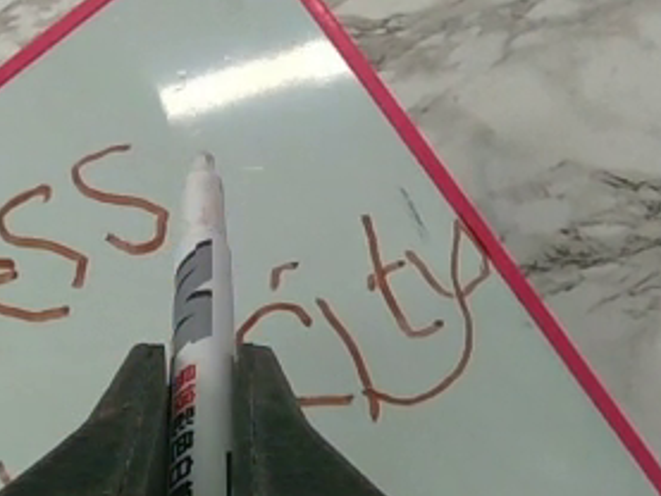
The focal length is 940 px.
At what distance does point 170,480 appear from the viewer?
10.2 centimetres

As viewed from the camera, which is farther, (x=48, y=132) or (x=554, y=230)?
(x=554, y=230)

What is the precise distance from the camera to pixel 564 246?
41.6 cm

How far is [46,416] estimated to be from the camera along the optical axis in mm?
332

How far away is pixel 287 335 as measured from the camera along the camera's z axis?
0.329 meters

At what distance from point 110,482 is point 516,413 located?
25.5 cm

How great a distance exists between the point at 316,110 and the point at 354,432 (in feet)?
0.371

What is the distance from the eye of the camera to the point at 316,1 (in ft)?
1.074

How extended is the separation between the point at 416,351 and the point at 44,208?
142 mm

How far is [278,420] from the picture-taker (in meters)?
0.110

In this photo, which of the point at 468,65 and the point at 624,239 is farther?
the point at 468,65

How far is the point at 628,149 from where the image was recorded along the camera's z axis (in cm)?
42.5

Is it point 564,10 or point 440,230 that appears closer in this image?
point 440,230

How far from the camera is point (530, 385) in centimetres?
32.7

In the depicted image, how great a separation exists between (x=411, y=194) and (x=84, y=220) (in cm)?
11.6

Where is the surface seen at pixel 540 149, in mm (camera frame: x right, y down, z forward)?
(95, -45, 439)

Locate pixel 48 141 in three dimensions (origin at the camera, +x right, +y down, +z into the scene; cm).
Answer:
(-10.2, -3.8, 33.0)
